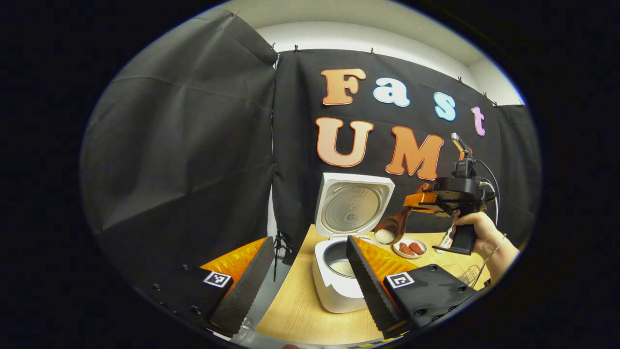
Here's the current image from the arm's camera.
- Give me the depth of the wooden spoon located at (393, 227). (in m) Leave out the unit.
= 0.33
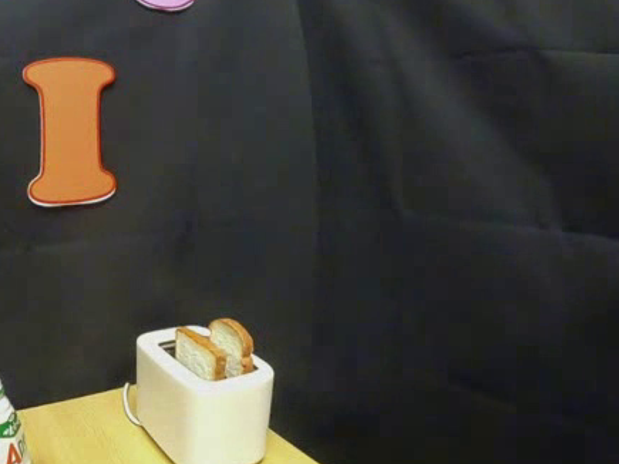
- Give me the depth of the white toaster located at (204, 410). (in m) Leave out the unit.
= 0.47
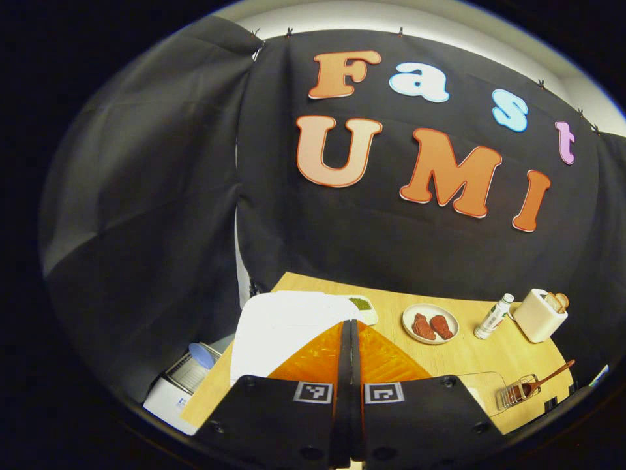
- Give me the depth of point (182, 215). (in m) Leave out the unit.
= 0.66
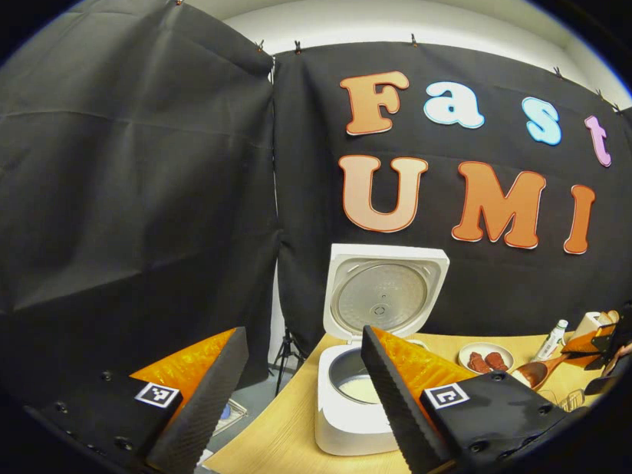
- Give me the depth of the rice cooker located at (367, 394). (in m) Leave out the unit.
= 0.44
